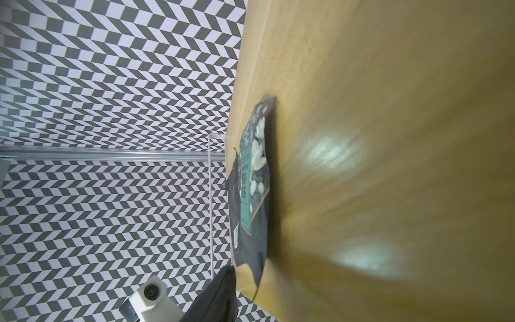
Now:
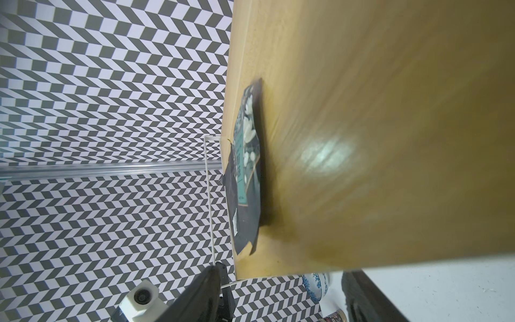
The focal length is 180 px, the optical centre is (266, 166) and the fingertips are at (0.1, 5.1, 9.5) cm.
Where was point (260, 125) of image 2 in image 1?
[272, 151]
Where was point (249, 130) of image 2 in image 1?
[258, 156]
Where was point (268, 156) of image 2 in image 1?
[279, 189]
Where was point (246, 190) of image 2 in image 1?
[251, 220]
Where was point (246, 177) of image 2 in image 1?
[252, 207]
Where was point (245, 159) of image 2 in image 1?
[252, 187]
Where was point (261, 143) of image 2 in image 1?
[271, 173]
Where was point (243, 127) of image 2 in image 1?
[252, 149]
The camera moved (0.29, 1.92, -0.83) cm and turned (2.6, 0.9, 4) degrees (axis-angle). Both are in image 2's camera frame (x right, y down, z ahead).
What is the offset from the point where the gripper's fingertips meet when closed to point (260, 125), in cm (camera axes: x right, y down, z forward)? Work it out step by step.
Match in image 1: (272, 151)
Lens distortion: small
With the camera's turn undone = (272, 151) rotated by (-2.6, -0.9, -4) degrees = (268, 159)
Disparity in y = 159 - 125 = 34 px
Pixels from centre = 159 - 166 = -7 px
Depth = (focal length * move down - pixels from centre * move ahead) / disparity = (180 * 1.92 - (-7) * (-0.83)) / 34 = (345.6 - 5.81) / 34 = 339.79 / 34 = 10.0 cm
Right of the camera ≈ -0.3 cm
Down from the camera ≈ -2.1 cm
From the fingertips = (right, down, depth) - fingertips = (-0.3, -2.1, 10.0) - (0.1, 5.1, 9.5) = (-0.4, -7.2, 0.5) cm
Would closing now pinch that exact spot? no
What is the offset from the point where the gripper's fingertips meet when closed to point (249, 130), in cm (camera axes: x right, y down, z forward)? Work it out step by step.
Match in image 1: (258, 156)
Lens distortion: small
With the camera's turn undone = (258, 156) rotated by (-2.6, -0.9, -4) degrees = (255, 165)
Disparity in y = 165 - 130 = 35 px
Pixels from centre = 165 - 166 = -1 px
Depth = (focal length * move down - pixels from centre * move ahead) / disparity = (180 * 1.92 - (-1) * (-0.83)) / 35 = (345.6 - 0.83) / 35 = 344.77 / 35 = 9.9 cm
Right of the camera = (x - centre x) * depth / focal length = (249 - 266) * 9.9 / 180 = -0.9 cm
Down from the camera = (y - centre y) * depth / focal length = (130 - 166) * 9.9 / 180 = -2.0 cm
From the fingertips = (right, down, depth) - fingertips = (-0.9, -2.0, 9.9) - (0.1, 5.1, 9.5) = (-1.0, -7.1, 0.4) cm
Would closing now pinch that exact spot? no
